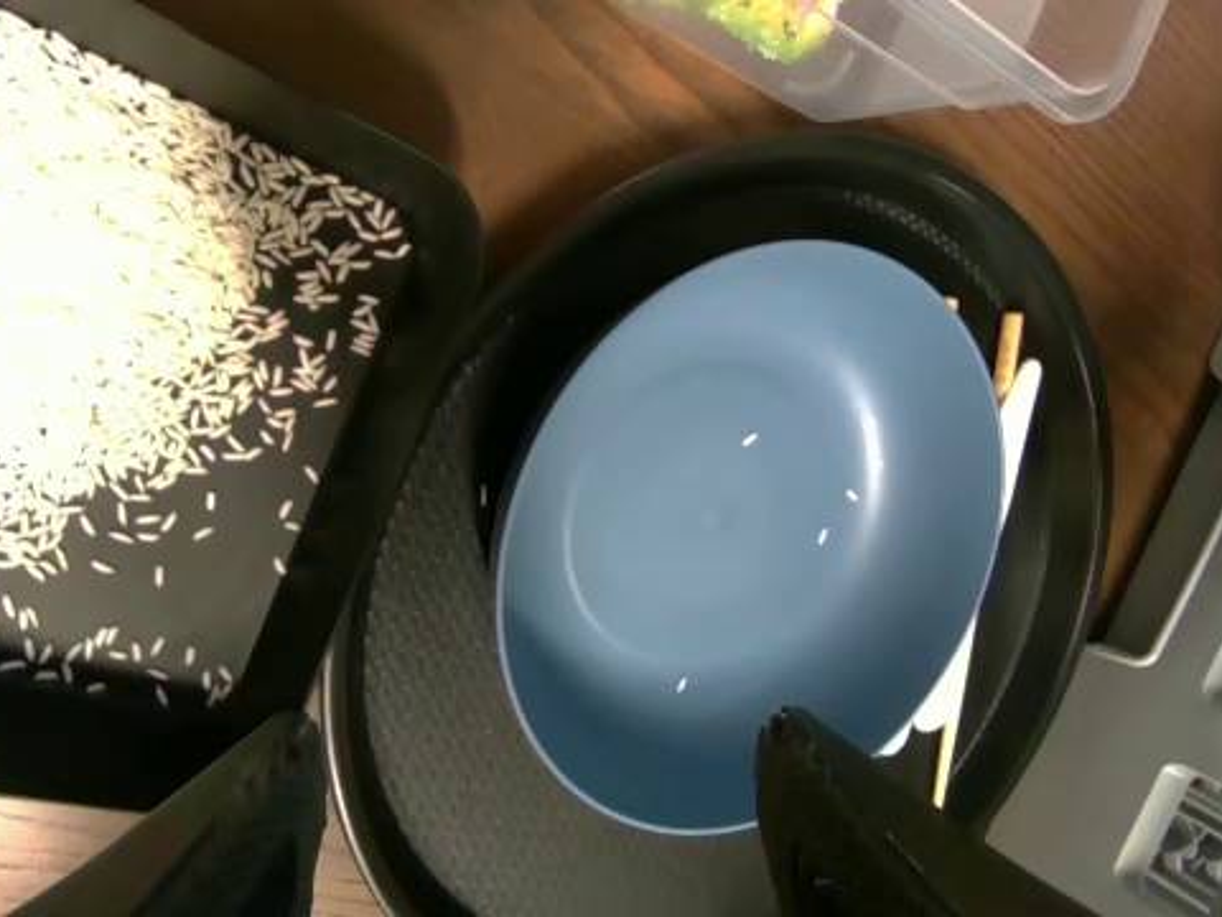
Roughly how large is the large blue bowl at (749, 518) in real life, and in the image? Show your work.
True span ≈ 20.6 cm
Edge pixels: (577, 792), (921, 277)
Span in pixels = √((921 − 577)² + (792 − 277)²) = 619 px
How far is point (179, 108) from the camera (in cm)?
21.5
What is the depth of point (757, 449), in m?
0.31
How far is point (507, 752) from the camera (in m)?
0.30
